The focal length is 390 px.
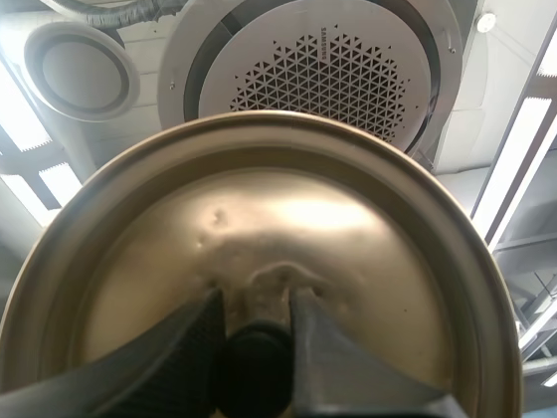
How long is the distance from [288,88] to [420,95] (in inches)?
15.76

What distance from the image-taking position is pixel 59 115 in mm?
1212

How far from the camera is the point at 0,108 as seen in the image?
3.596ft

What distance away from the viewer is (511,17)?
4.668ft

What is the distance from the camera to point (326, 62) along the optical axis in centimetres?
101.4

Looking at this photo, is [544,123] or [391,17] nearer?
[391,17]

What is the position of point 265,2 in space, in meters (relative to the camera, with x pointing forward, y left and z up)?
(0.932, 0.033, 0.502)

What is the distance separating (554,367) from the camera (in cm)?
316.6

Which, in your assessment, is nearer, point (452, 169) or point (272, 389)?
point (272, 389)

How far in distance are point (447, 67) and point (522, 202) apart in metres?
0.933

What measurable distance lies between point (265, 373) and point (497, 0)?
171.3cm

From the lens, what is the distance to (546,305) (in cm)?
245.8

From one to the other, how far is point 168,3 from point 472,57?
0.930m

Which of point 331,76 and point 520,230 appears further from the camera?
point 520,230

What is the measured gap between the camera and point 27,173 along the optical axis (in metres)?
1.247

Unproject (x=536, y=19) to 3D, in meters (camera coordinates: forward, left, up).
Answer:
(1.435, -1.006, 0.740)

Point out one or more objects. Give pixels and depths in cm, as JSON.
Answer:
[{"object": "black knob", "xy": [257, 373], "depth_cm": 11.5}]

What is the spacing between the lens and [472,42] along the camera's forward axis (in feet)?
3.835
